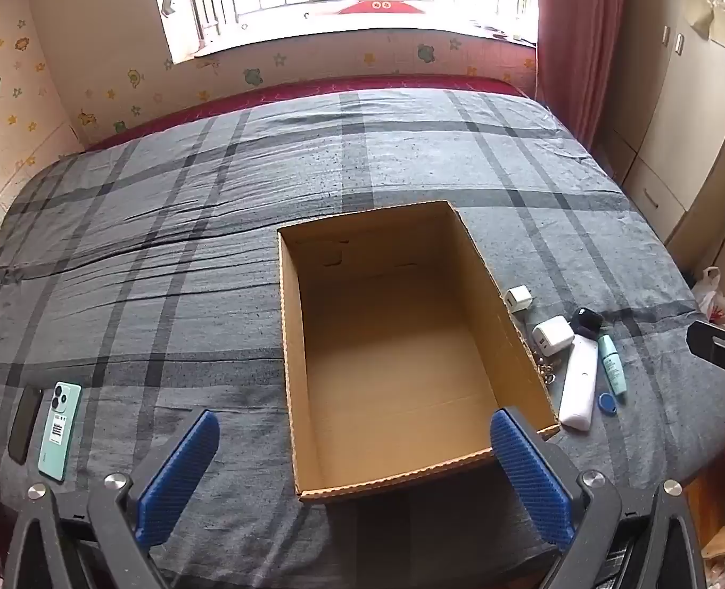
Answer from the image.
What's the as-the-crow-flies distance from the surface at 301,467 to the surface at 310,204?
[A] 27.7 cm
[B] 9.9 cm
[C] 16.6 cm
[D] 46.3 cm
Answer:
[D]
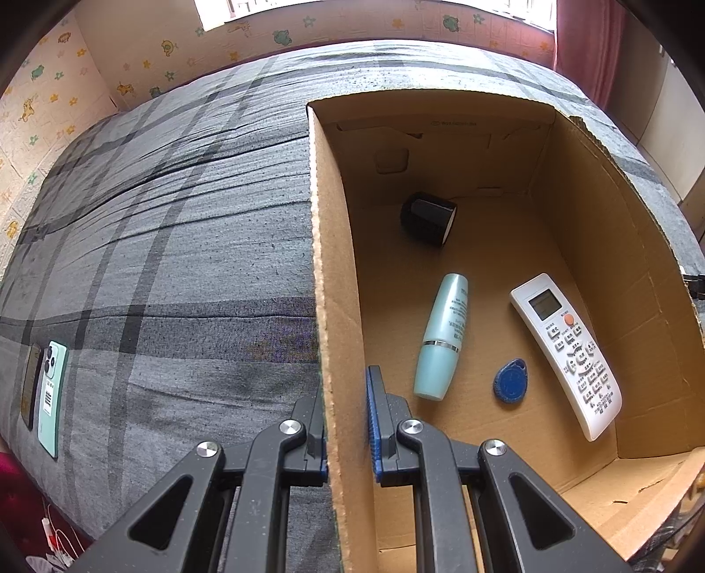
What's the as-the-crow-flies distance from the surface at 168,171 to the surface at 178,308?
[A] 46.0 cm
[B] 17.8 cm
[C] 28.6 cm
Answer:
[C]
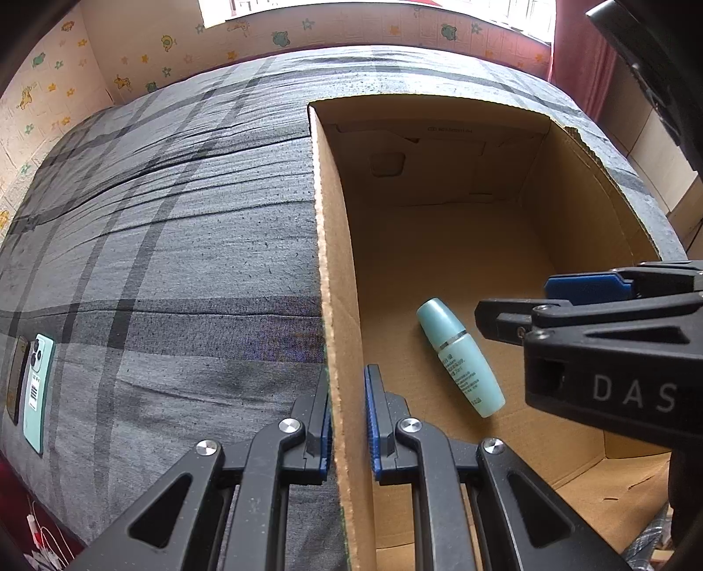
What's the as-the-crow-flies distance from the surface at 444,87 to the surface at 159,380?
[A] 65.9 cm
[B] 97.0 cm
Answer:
[A]
